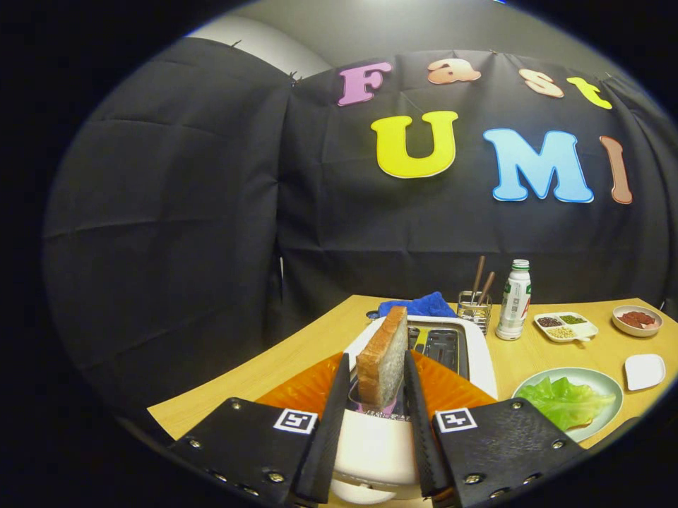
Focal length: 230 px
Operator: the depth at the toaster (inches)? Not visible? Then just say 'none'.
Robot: The distance between the lens and the toaster is 5.7 in.
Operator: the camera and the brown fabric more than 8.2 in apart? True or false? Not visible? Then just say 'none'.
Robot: none
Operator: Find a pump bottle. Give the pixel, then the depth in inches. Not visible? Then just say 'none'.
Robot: none
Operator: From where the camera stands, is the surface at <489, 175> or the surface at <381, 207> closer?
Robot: The surface at <489, 175> and the surface at <381, 207> differ in depth, and the closer of them is the surface at <489, 175>.
